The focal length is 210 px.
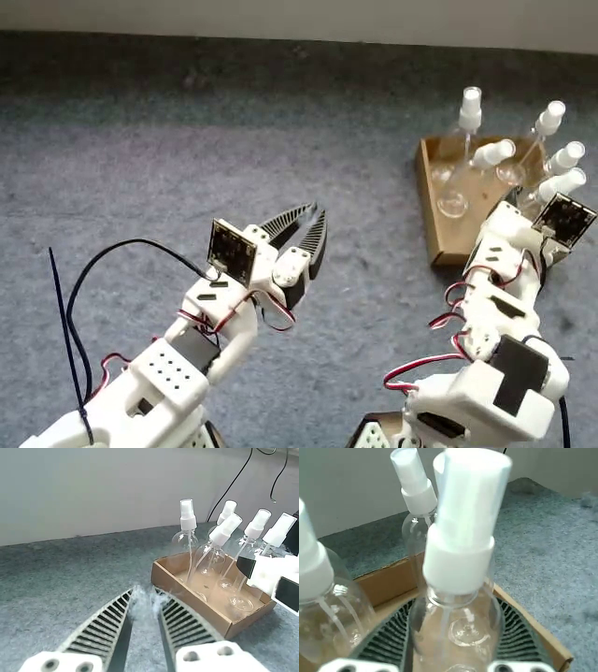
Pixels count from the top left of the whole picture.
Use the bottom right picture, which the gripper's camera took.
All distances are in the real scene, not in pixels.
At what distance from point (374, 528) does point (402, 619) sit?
282mm

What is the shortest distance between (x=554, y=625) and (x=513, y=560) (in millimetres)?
95

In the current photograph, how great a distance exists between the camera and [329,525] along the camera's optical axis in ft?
1.117

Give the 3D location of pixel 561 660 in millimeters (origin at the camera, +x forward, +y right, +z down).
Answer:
(129, 66, 61)

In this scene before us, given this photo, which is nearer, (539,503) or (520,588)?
(520,588)

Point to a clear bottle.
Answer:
(456, 632)

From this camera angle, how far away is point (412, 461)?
0.132 metres

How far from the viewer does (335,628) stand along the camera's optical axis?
4.09 inches

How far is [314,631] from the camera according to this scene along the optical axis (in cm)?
10.0

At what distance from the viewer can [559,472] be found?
0.521 metres

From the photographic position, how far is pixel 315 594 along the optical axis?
0.308 feet

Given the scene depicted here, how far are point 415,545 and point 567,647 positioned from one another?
5.89 inches

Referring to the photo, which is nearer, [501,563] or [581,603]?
[581,603]

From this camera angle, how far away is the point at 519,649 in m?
0.084

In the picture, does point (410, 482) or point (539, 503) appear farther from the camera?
point (539, 503)

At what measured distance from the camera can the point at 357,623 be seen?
113 mm

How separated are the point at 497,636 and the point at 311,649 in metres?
0.091

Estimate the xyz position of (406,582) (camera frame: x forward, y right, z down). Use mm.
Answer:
(226, -51, 24)
